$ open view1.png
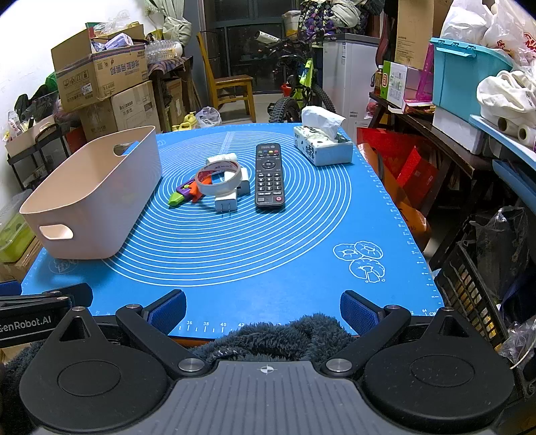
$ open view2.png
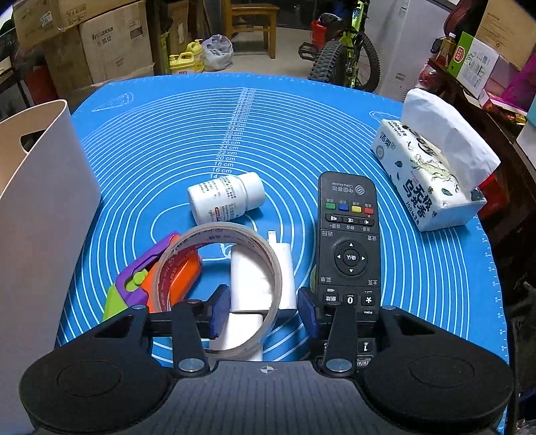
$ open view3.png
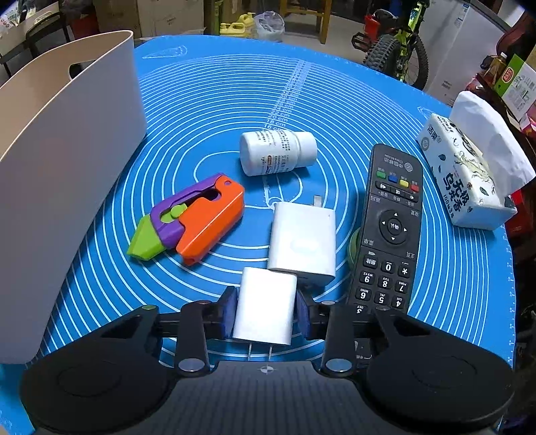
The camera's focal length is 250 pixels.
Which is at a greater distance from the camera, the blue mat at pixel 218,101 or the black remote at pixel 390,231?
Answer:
blue mat
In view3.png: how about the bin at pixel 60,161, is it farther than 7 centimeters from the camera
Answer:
yes
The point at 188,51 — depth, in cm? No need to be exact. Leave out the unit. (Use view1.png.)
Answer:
166
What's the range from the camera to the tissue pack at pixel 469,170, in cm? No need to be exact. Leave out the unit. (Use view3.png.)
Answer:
19
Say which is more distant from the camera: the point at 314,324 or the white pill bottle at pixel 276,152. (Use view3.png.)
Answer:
white pill bottle at pixel 276,152
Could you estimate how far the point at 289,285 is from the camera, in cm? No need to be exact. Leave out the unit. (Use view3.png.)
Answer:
14
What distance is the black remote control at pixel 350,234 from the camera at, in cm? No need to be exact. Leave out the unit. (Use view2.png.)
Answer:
17
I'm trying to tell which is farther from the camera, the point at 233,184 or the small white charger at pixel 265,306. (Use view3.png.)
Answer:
point at 233,184
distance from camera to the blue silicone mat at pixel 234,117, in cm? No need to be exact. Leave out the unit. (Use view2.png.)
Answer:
31
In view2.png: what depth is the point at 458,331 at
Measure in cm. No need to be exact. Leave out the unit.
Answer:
17
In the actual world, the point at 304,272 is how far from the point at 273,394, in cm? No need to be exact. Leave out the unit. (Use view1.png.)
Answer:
26
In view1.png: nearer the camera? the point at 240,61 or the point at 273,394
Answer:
point at 273,394
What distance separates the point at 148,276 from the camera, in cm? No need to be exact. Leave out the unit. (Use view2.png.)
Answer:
17
